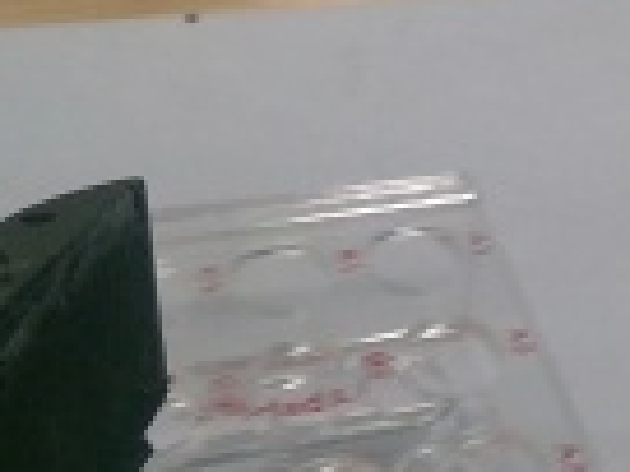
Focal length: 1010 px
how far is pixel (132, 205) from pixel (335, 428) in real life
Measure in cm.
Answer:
About 7.4 centimetres
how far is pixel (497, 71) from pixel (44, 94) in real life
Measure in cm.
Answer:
About 15.0 centimetres
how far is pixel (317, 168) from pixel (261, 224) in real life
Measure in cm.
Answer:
About 12.7 centimetres
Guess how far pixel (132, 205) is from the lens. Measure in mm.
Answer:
About 91 millimetres
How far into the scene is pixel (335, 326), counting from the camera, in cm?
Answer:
About 16.8 centimetres
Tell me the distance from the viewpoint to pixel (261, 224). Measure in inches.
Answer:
About 7.3 inches
